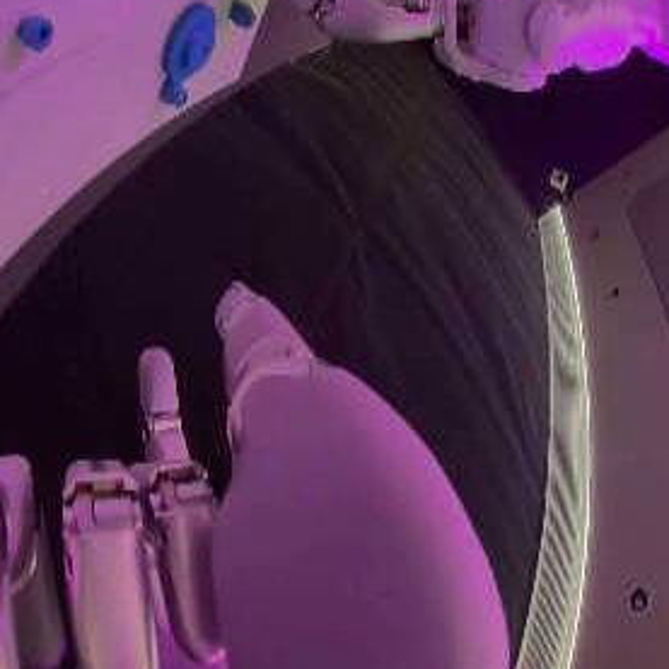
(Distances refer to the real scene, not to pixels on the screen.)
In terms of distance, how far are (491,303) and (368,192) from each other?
0.63 m

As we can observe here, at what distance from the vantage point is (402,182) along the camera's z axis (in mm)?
1225

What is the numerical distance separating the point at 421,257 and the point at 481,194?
0.80 m

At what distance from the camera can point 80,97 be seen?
15.7 centimetres

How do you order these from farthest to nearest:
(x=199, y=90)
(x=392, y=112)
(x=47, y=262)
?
(x=392, y=112) > (x=199, y=90) > (x=47, y=262)

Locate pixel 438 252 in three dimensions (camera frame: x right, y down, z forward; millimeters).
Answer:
(378, -243, 1181)

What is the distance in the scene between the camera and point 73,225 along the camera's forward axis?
241 millimetres

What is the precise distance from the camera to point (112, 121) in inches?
8.17

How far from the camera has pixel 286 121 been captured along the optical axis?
3.071ft

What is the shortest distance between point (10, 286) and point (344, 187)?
3.049 feet

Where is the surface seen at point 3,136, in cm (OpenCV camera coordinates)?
(-16.6, -10.4, 10.7)

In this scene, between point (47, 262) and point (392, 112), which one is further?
point (392, 112)

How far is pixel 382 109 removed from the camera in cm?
138.3

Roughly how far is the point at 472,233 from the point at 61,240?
1.47 meters

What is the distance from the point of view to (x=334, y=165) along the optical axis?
39.89 inches

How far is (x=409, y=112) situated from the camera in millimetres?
1527

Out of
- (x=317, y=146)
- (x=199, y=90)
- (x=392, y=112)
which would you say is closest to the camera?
(x=199, y=90)

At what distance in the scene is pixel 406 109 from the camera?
1521 millimetres

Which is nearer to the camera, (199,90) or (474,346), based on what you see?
(199,90)

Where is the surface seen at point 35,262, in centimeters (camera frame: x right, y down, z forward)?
(-25.0, -6.9, 20.3)

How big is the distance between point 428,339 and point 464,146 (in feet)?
4.07

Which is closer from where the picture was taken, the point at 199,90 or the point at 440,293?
the point at 199,90

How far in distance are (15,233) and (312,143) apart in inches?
36.94
